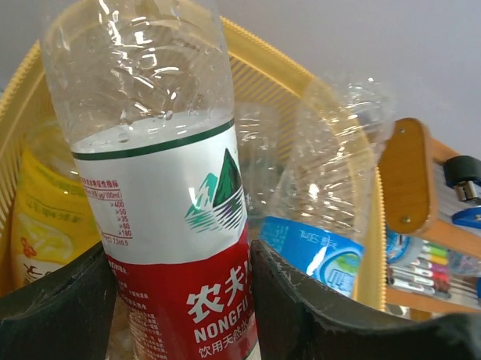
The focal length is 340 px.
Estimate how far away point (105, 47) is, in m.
0.097
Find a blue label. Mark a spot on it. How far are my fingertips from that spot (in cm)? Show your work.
Where the fingertips would meet: pixel (185, 245), depth ≈ 14.8 cm
Blue label: pixel (314, 249), depth ≈ 18.8 cm
Forward = object depth − fingertip depth = 18.8 − 14.8 = 4.0 cm
Right of the fingertips ≈ 7.0 cm
Down from the fingertips ≈ 0.9 cm
Straight-line distance = √(forward² + right² + down²) = √(4.0² + 7.0² + 0.9²) = 8.1 cm
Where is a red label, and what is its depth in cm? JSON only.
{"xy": [187, 298], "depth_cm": 10.9}
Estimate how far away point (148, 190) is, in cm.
9.6
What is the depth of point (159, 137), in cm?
9.3
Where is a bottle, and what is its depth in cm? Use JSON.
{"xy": [134, 52], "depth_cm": 9.7}
